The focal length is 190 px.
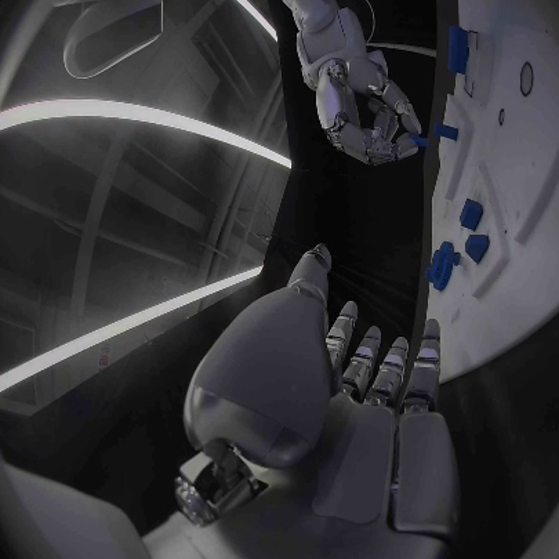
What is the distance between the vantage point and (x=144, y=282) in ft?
6.43

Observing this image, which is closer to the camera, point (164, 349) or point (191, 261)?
point (164, 349)

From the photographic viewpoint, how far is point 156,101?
4.798ft

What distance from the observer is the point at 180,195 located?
2.15 metres

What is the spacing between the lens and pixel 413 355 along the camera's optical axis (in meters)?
0.29

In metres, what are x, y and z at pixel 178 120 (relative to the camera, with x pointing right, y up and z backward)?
(-0.842, 1.025, -1.212)

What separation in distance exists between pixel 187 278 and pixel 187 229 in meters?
0.56

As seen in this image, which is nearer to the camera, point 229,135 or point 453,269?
point 453,269

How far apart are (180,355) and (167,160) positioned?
1.90 m

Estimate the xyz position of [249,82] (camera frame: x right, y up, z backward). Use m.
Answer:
(-0.547, 2.567, -2.410)

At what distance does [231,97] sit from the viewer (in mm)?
2275

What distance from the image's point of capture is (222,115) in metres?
2.29

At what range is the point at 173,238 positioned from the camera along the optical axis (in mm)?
2212

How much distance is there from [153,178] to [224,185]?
118.5 cm

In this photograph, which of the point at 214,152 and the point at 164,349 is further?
the point at 214,152

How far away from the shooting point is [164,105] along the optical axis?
5.107 ft

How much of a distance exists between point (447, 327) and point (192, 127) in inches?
73.55
